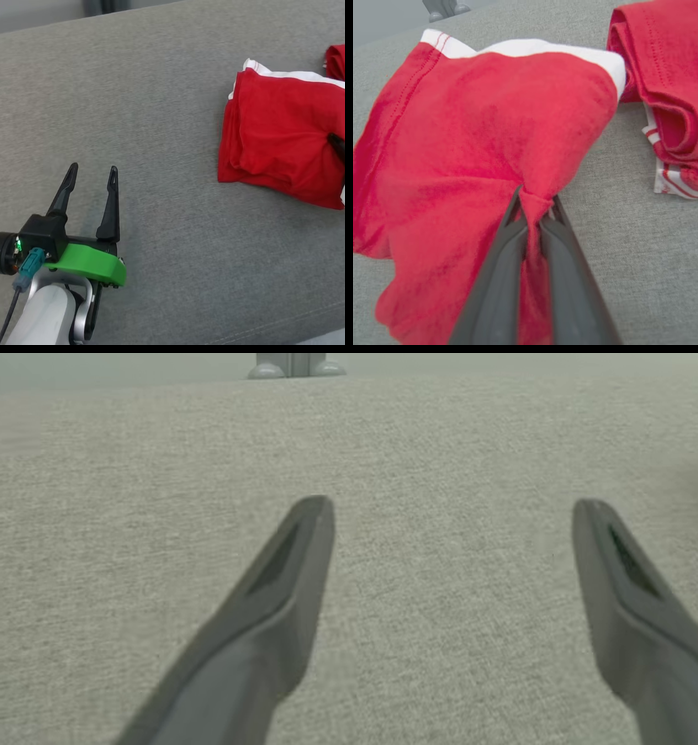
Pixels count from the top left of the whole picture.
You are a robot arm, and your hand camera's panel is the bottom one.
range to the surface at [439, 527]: 24.6cm
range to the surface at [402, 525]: 24.6cm
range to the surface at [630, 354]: 75.1cm
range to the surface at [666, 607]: 7.7cm
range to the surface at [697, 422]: 34.1cm
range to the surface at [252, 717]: 7.7cm
